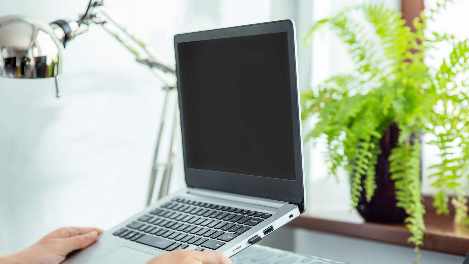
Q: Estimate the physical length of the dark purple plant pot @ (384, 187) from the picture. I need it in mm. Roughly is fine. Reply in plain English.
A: Estimated 172mm.
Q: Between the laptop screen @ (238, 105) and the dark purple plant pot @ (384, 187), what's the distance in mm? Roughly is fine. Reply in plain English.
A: Roughly 384mm in a straight line.
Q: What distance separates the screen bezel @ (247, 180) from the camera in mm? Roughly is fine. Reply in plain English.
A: The screen bezel @ (247, 180) sits about 691mm away.
